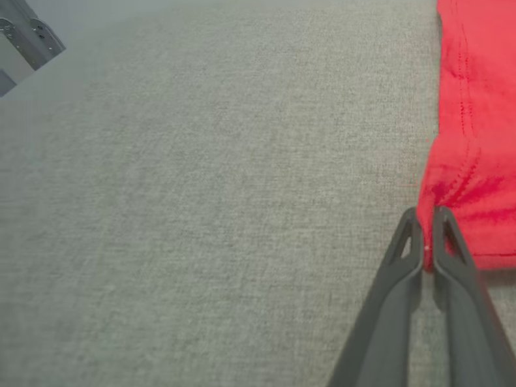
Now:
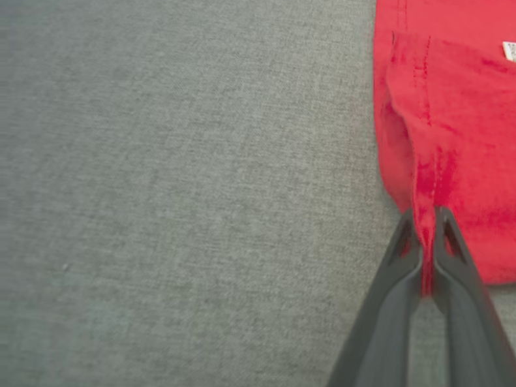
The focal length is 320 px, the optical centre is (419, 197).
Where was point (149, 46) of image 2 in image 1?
[99, 272]
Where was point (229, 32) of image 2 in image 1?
[191, 235]
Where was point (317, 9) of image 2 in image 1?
[295, 173]
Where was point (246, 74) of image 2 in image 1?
[212, 306]
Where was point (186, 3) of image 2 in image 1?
[143, 191]
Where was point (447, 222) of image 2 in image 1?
on the gripper
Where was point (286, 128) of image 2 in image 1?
out of view
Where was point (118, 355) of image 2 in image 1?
out of view
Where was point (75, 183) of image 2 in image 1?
out of view
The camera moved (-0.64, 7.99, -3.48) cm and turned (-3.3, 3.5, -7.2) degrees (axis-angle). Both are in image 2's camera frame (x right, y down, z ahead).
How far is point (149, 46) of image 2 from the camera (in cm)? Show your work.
Match in image 1: (99, 272)
Lens distortion: too large to triangulate
Depth ~ 14.8 cm
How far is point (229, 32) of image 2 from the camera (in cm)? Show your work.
Match in image 1: (191, 235)
Lens distortion: too large to triangulate
Depth ~ 15.9 cm
